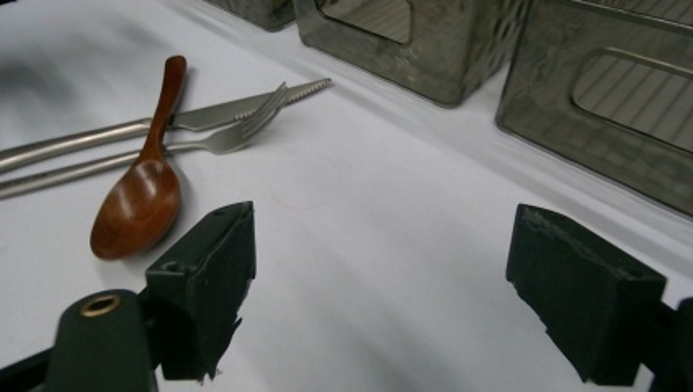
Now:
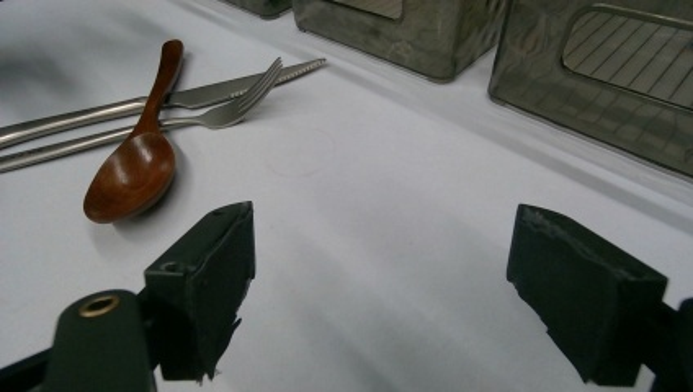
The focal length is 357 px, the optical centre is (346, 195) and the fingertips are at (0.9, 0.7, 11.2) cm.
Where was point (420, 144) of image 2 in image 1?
[427, 175]
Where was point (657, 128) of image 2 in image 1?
[663, 168]
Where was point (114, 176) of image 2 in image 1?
[120, 206]
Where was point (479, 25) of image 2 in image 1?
[488, 49]
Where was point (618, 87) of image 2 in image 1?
[621, 126]
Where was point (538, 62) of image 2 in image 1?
[545, 92]
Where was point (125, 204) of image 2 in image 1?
[132, 238]
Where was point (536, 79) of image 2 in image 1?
[543, 108]
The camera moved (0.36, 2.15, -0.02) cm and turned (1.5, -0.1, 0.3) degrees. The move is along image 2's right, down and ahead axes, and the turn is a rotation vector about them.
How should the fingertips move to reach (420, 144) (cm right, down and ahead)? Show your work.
In image 1: (427, 175)
Lens distortion: small
Without the rotation = (427, 175) rotated by (-1.5, 0.1, -0.3) degrees = (427, 184)
Parallax in y = 184 - 144 = 40 px
Pixels from centre = 184 - 195 = -11 px
Depth = (focal length * move down - pixels from centre * move ahead) / parallax = (357 * 2.15 - (-11) * (-0.02)) / 40 = (767.55 - 0.22) / 40 = 767.33 / 40 = 19.2 cm
Right of the camera = (x - centre x) * depth / focal length = (420 - 346) * 19.2 / 357 = 4.0 cm
Down from the camera = (y - centre y) * depth / focal length = (144 - 195) * 19.2 / 357 = -2.7 cm
From the fingertips = (right, down, depth) - fingertips = (4.0, -2.7, 19.2) - (0.9, 0.7, 11.2) = (3.1, -3.4, 8.0) cm
Would the fingertips close on that exact spot? no
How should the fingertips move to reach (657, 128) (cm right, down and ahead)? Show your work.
In image 1: (663, 168)
Lens distortion: small
Without the rotation = (663, 168) rotated by (-1.5, 0.1, -0.3) degrees = (663, 176)
Parallax in y = 176 - 128 = 48 px
Pixels from centre = 176 - 195 = -19 px
Depth = (focal length * move down - pixels from centre * move ahead) / parallax = (357 * 2.15 - (-19) * (-0.02)) / 48 = (767.55 - 0.38) / 48 = 767.17 / 48 = 16.0 cm
Right of the camera: about 14.1 cm
Down from the camera: about -3.1 cm
From the fingertips = (right, down, depth) - fingertips = (14.1, -3.1, 16.0) - (0.9, 0.7, 11.2) = (13.2, -3.8, 4.8) cm
Would the fingertips close on that exact spot? no
